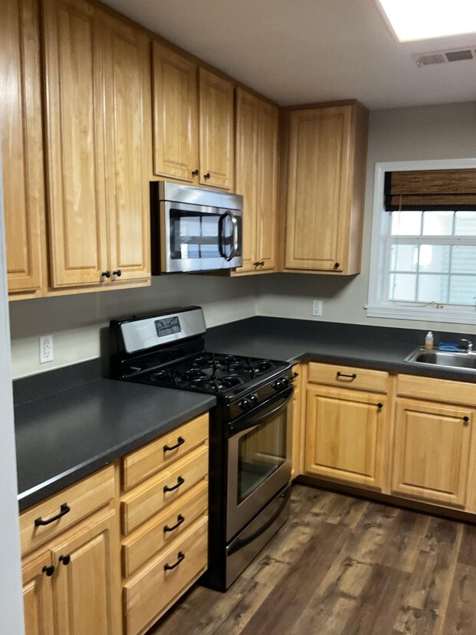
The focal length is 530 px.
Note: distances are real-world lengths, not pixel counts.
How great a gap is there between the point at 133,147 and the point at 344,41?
1.00m

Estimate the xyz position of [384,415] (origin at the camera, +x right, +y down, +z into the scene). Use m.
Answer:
(0.83, 0.56, 3.03)

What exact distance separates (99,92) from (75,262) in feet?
2.07

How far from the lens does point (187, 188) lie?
238 centimetres

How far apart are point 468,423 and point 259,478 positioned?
1167 millimetres

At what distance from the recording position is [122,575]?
1.82 m

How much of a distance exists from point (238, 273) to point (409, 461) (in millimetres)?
1441

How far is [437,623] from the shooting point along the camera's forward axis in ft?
7.13

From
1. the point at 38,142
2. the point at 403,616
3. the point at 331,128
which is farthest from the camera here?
the point at 331,128

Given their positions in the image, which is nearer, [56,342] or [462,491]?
[56,342]

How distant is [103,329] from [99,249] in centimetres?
60

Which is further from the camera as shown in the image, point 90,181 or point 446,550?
point 446,550

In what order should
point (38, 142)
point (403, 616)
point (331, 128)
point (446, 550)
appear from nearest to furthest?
point (38, 142), point (403, 616), point (446, 550), point (331, 128)

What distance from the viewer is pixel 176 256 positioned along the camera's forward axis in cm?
235

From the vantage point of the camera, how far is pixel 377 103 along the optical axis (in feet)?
10.6

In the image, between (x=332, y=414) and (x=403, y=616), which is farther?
(x=332, y=414)

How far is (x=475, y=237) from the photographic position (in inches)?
129

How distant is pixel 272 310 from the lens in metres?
3.93

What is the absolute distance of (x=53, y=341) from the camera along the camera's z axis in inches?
87.8

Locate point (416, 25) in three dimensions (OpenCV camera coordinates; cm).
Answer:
(69, -113, 207)

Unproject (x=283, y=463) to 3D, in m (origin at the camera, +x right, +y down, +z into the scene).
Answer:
(0.24, 0.78, 2.84)

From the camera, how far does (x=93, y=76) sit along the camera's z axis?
1915 millimetres

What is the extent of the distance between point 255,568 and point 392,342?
168 cm
